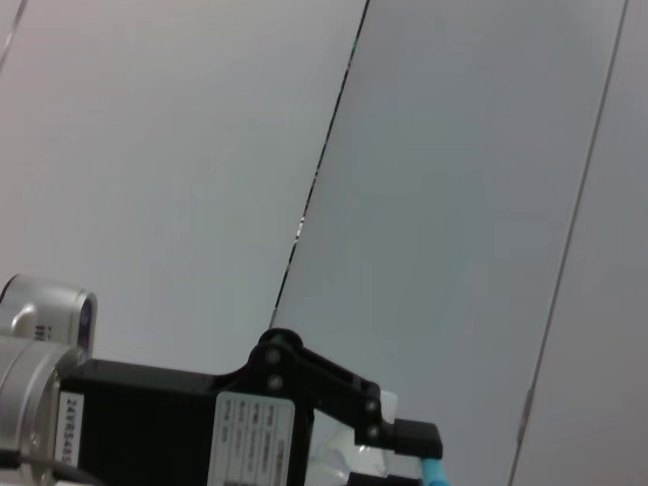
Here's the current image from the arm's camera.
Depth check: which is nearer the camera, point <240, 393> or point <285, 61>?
The nearer one is point <240, 393>.
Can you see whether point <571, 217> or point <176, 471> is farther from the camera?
Point <571, 217> lies farther out.
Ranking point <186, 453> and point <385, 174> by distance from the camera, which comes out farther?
I'd go with point <385, 174>.
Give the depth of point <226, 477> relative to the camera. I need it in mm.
266 mm, roughly.
